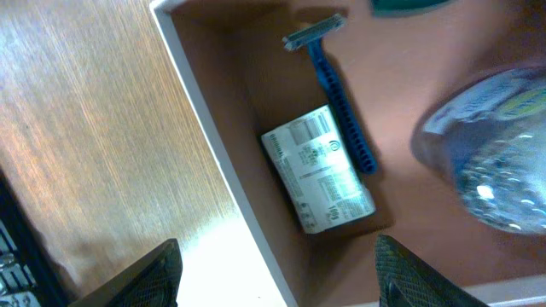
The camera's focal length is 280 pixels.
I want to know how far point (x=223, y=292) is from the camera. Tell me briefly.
Approximately 283 millimetres.
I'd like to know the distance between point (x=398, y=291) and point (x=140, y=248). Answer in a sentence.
It comes to 286 millimetres.
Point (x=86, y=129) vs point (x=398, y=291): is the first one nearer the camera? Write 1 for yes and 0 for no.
0
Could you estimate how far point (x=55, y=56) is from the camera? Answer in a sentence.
It's about 258 millimetres away.
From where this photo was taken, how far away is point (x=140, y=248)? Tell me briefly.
About 293 millimetres.
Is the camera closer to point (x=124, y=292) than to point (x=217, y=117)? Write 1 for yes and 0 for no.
1
